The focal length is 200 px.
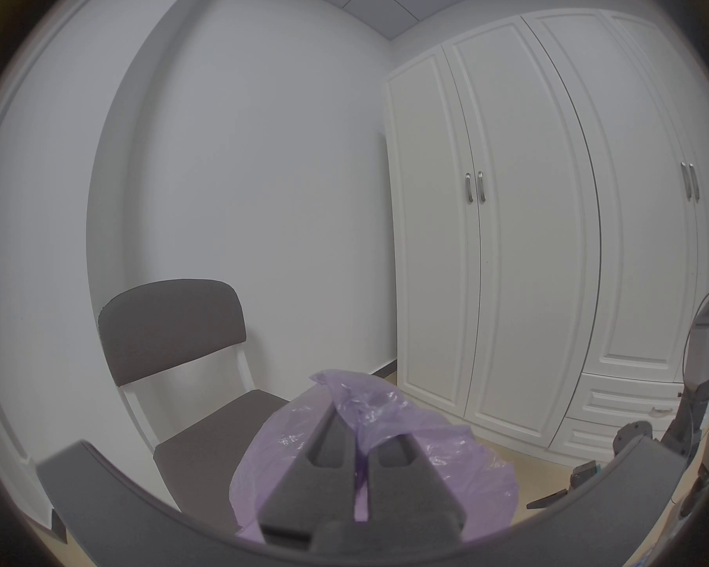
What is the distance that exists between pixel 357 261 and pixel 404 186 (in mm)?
446

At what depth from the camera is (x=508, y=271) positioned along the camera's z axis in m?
0.583

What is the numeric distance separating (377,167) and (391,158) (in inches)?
12.43

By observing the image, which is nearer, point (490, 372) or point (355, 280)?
point (490, 372)

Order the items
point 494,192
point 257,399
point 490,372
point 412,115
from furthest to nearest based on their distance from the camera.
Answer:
point 412,115 → point 490,372 → point 494,192 → point 257,399

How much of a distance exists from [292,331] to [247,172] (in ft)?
2.257

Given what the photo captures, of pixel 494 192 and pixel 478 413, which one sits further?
pixel 478 413

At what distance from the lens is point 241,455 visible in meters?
0.312

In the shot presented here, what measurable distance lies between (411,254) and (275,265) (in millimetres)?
586

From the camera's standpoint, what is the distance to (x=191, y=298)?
1.421ft

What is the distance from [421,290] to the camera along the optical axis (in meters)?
0.870

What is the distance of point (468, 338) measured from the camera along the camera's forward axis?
28.46 inches

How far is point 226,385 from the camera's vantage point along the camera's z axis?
669 mm

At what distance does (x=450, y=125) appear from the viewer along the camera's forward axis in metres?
0.622

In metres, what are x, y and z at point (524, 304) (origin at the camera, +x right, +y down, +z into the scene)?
(0.567, 0.072, 0.552)

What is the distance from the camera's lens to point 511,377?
1.947 feet

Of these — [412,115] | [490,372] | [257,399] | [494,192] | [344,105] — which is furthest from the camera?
[344,105]

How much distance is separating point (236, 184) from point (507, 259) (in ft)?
3.332

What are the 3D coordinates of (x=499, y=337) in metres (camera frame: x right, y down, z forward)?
(0.526, 0.198, 0.626)

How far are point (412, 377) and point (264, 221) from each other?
1.004 m

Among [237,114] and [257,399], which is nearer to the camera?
[257,399]

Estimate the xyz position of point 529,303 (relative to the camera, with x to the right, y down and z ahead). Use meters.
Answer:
(0.576, 0.066, 0.539)

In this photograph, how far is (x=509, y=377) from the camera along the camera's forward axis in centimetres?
59.9
